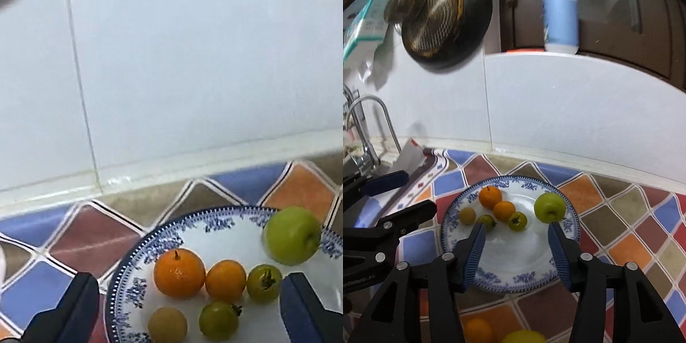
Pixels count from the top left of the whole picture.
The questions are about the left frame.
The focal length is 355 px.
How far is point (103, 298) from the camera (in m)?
0.276
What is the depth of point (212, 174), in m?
0.350
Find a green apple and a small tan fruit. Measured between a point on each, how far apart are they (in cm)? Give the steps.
Green apple: at (292, 234), depth ≈ 27.7 cm
Small tan fruit: at (167, 325), depth ≈ 23.0 cm
Difference in the image plane ≈ 11.4 cm
Depth difference = 27.7 - 23.0 = 4.7 cm
Total distance = sqrt(difference in the image plane^2 + depth difference^2) = sqrt(11.4^2 + 4.7^2) = 12.3 cm
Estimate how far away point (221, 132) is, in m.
0.353
